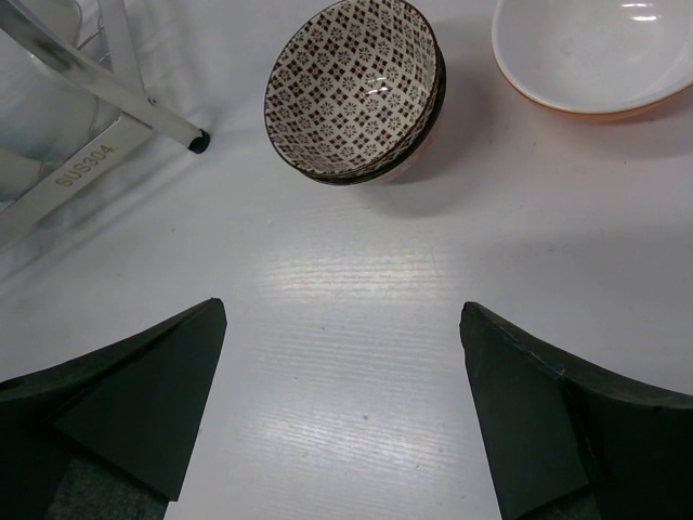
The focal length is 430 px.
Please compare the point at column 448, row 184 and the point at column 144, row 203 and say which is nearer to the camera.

point at column 448, row 184

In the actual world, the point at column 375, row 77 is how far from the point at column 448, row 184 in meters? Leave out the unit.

0.092

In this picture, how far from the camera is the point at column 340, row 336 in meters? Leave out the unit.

0.307

